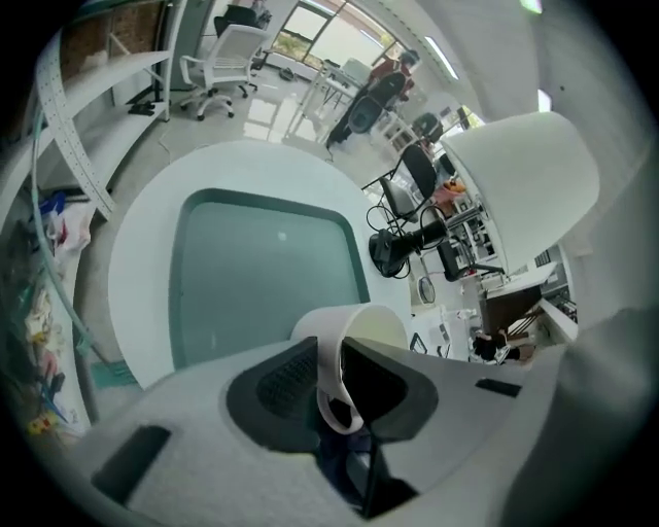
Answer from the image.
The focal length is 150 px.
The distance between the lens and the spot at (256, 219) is 18 cm.
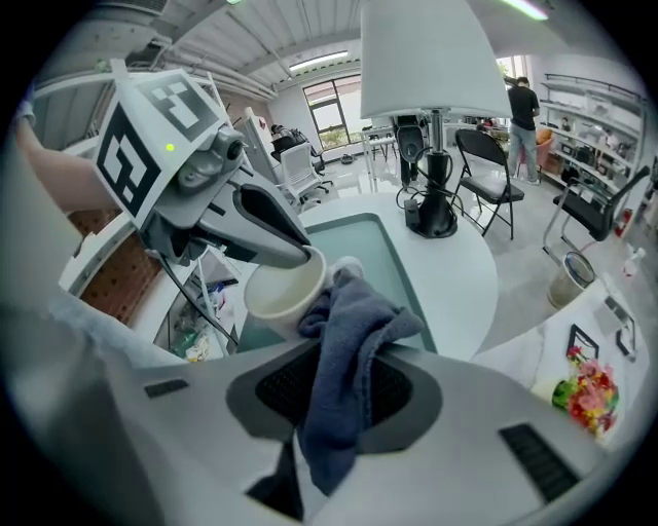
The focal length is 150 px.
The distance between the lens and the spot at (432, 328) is 15 cm.
